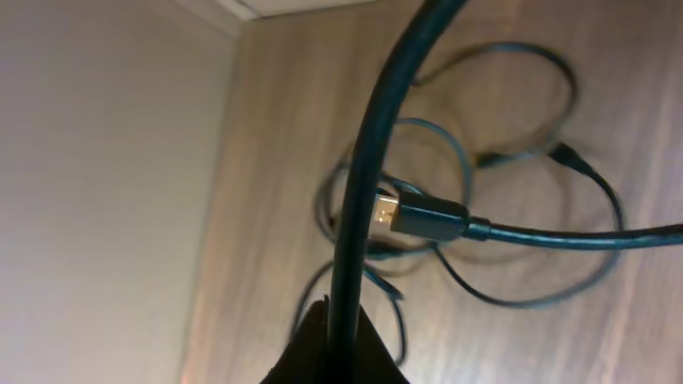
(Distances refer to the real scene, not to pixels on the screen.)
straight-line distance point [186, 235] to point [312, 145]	9.7 inches
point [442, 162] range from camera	13.8 inches
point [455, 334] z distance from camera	13.1 inches
